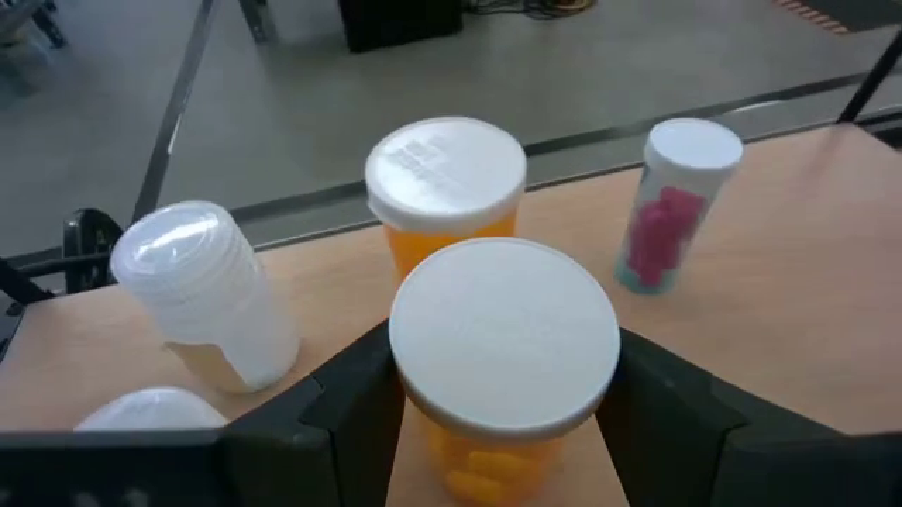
Shifting the white cap at pixel (505, 352) which way, left or right in the camera view, would widen the horizontal gap between it and the white bottle at pixel (196, 289)?
1: left
2: right
2
In the camera view, does sliding the white cap at pixel (505, 352) away from the white bottle at pixel (196, 289) mean moving it left or right?
1: left
2: right
2
To drag the red-filled bottle at pixel (672, 210) toward the centre of the photo, which way should it be pulled, left or right?
1: right
2: left
2
